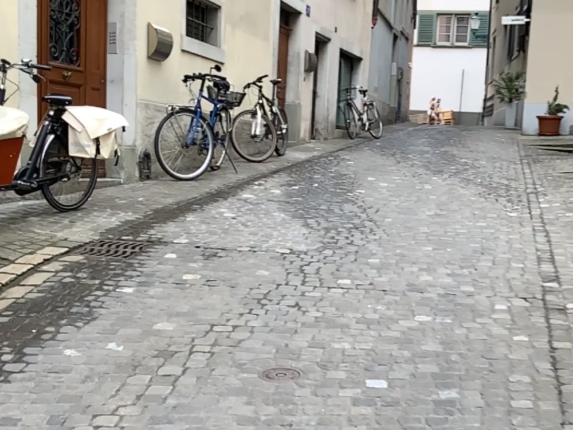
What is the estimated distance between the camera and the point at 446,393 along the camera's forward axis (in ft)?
11.8

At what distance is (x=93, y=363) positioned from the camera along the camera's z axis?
398cm

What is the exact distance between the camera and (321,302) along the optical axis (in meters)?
4.91

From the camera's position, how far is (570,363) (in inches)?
156

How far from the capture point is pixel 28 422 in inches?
133

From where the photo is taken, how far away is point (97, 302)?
4870 millimetres

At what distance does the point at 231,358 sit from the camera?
4025mm

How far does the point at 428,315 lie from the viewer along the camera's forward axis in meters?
4.68

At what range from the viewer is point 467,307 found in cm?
485
